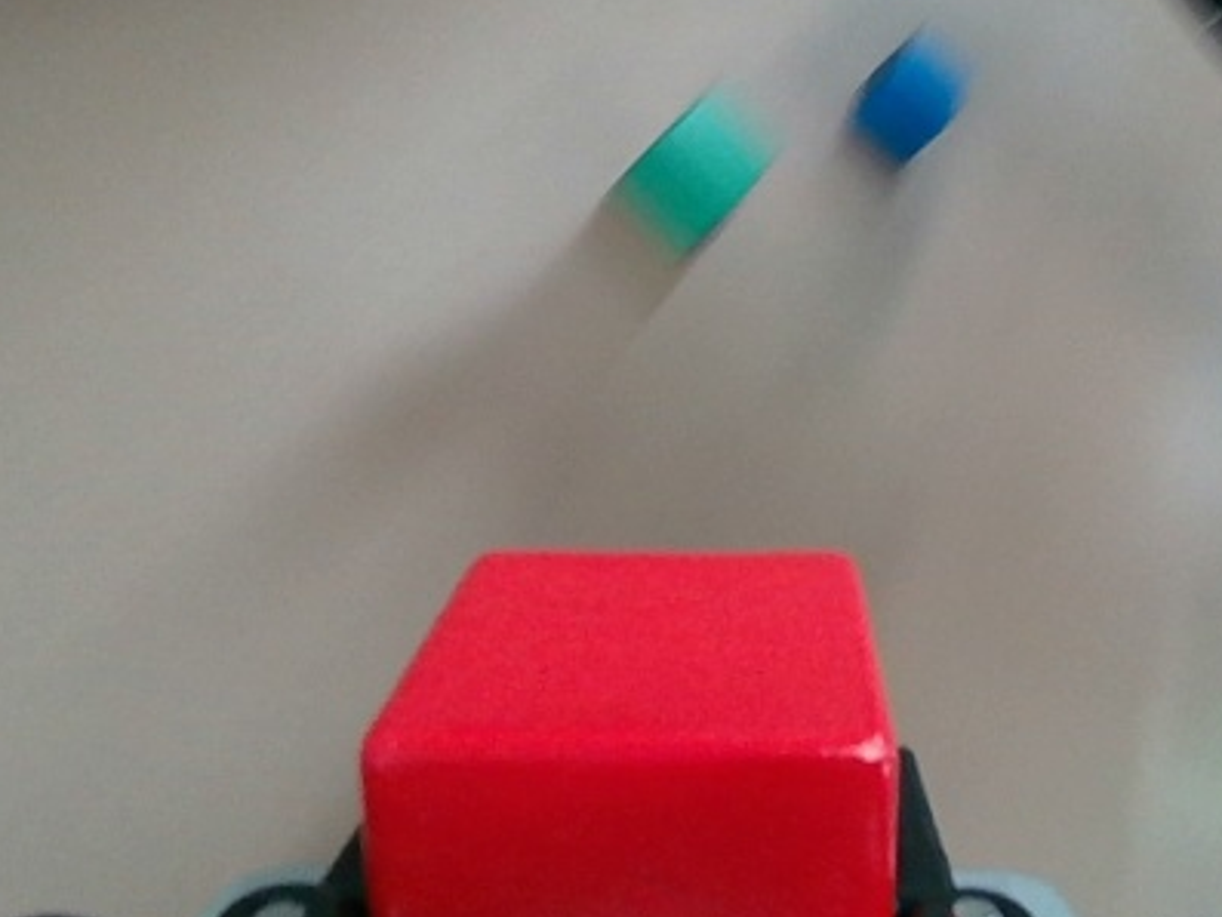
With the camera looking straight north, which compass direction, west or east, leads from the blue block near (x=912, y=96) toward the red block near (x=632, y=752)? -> West
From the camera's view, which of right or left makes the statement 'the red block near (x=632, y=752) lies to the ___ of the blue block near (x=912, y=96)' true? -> Left
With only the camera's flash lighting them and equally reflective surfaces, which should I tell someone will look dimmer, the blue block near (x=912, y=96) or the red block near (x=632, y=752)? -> The blue block
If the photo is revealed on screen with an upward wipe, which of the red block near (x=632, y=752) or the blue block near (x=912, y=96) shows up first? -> The red block
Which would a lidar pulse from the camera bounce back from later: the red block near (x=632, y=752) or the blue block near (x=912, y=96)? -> The blue block
